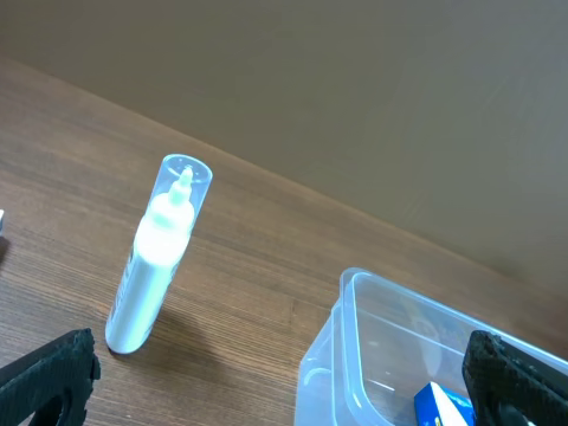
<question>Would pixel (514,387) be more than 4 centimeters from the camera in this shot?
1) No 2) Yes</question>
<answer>2) Yes</answer>
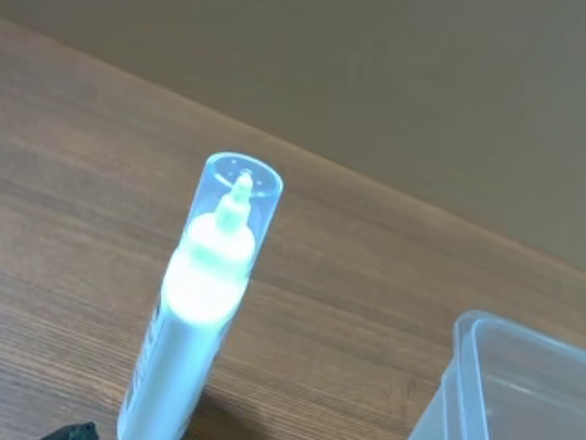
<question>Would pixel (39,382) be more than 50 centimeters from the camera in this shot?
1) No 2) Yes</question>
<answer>1) No</answer>
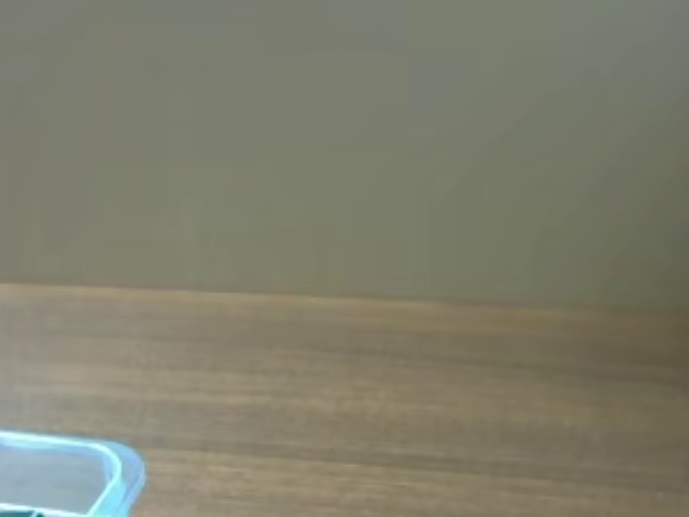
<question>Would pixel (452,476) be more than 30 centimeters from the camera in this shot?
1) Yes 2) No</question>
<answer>1) Yes</answer>
